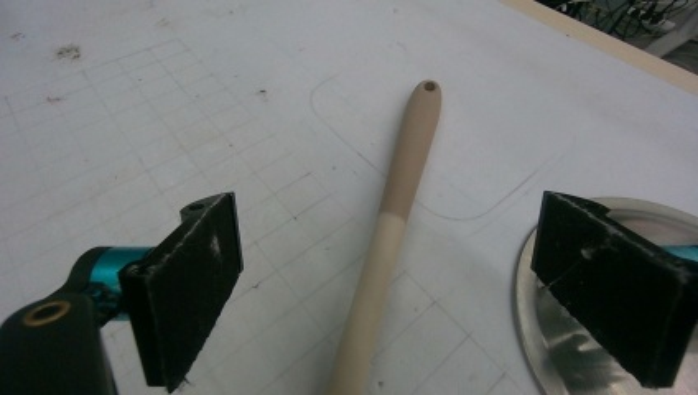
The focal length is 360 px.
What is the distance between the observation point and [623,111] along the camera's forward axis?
0.25 m

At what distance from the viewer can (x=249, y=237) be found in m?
0.18

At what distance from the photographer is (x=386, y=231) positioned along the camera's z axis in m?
0.17

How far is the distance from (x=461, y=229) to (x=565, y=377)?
77 millimetres

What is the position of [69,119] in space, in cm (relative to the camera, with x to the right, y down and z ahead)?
(-17.9, -5.0, 22.7)

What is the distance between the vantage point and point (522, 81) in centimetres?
26.5

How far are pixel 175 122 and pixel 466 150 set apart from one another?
7.30 inches

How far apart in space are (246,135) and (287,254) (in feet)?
0.29

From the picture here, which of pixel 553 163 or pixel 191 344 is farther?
pixel 553 163

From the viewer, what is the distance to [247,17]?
0.31 meters

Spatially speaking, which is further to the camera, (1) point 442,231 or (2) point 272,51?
(2) point 272,51

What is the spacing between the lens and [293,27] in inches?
11.76

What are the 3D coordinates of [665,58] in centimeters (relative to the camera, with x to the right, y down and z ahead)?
(125.7, -54.9, 141.0)

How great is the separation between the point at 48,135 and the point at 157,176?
8.2 cm

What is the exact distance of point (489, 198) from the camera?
0.20 meters

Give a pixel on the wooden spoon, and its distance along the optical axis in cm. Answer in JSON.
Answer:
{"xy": [387, 239], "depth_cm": 16.4}

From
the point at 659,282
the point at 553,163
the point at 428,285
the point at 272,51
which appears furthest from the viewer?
the point at 272,51

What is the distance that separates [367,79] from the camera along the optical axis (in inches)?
10.25
